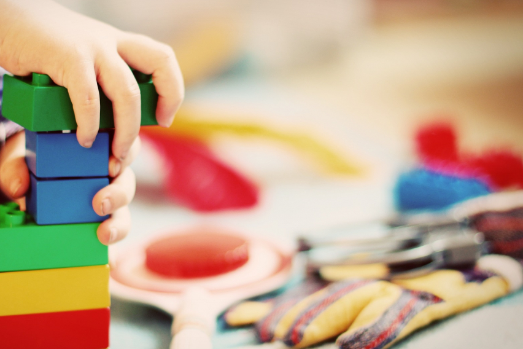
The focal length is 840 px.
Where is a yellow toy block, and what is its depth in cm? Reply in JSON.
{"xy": [32, 291], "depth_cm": 35.4}
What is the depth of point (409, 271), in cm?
42.8
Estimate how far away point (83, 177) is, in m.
0.354
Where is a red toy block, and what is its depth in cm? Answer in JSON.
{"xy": [37, 330], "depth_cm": 35.7}
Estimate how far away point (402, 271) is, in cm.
43.0
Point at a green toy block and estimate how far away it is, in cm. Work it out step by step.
Position in the image: (58, 107)
Edge pixels: (2, 103), (156, 104)
Span in pixels = sqrt((156 - 2)**2 + (104 - 103)**2) = 154 px
Physical span ~ 6.3 cm
Depth = focal length * physical span / span in pixels = 840 * 6.3 / 154 = 34.4 cm
